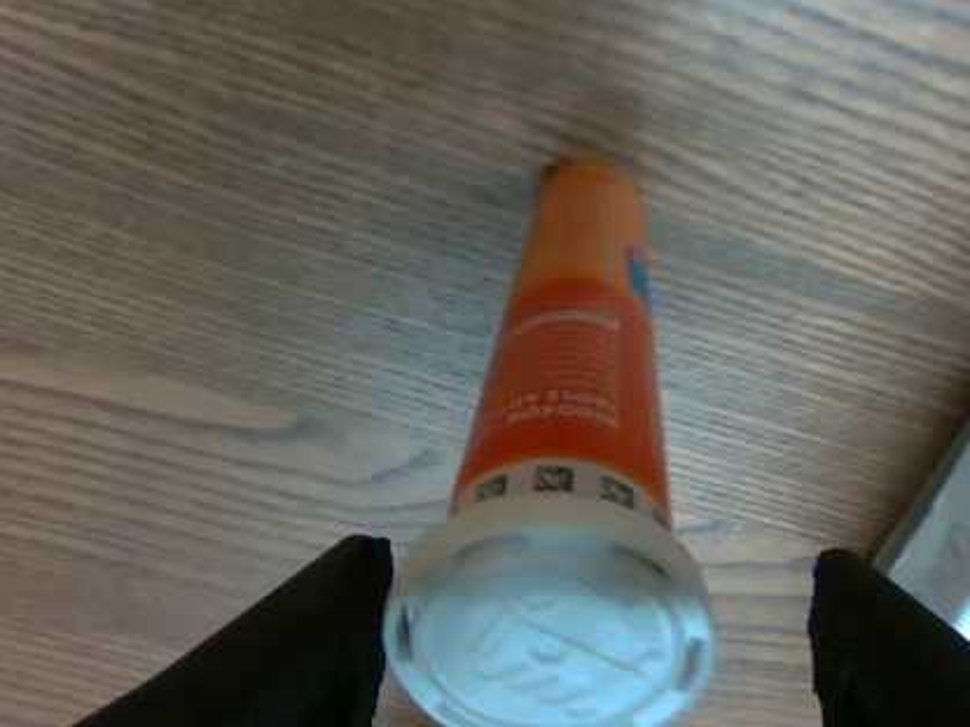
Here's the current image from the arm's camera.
Question: Sideways adjustment for the white cap in centimeters?
Answer: 0.5 centimetres left

